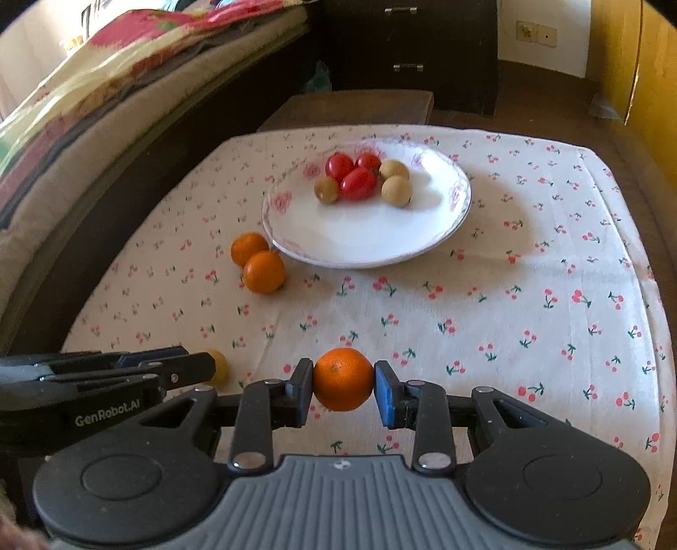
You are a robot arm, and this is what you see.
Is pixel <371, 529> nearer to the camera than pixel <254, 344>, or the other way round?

That's pixel <371, 529>.

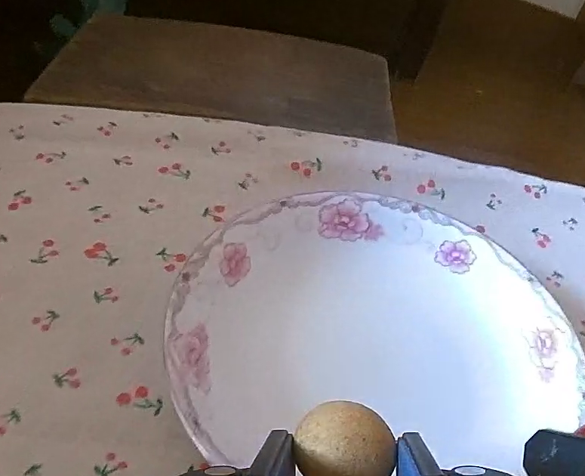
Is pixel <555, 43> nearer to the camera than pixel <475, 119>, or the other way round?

That's pixel <475, 119>.

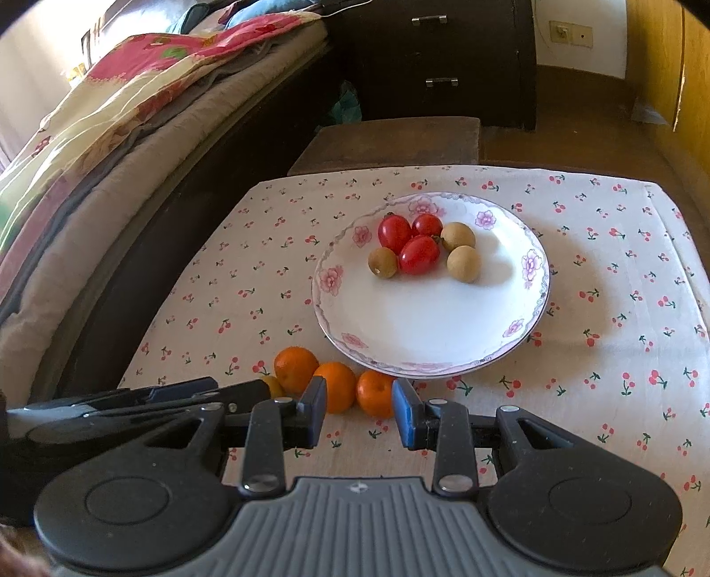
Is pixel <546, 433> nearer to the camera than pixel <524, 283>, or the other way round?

That's pixel <546, 433>.

